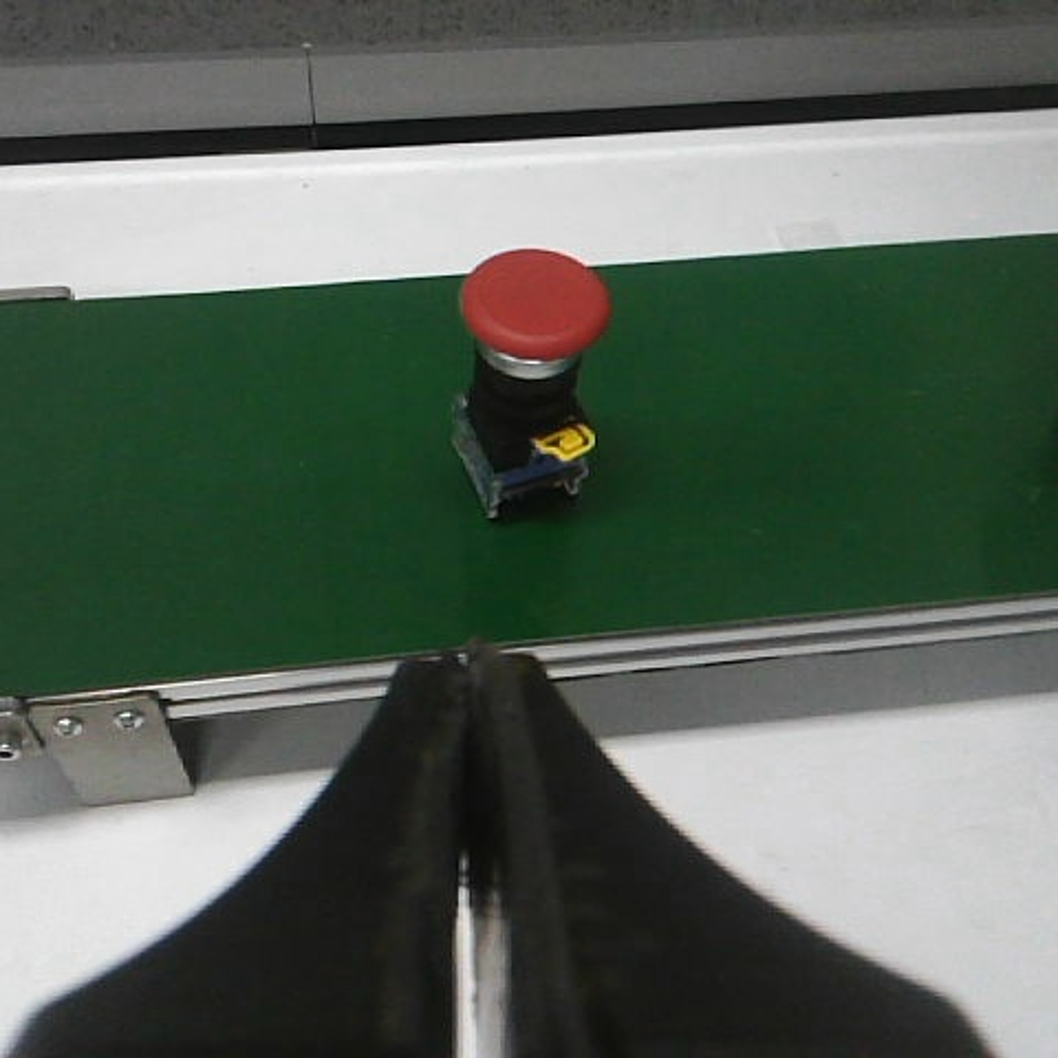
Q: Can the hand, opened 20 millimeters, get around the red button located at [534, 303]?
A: No.
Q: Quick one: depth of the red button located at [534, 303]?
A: Maybe 0.267 meters.
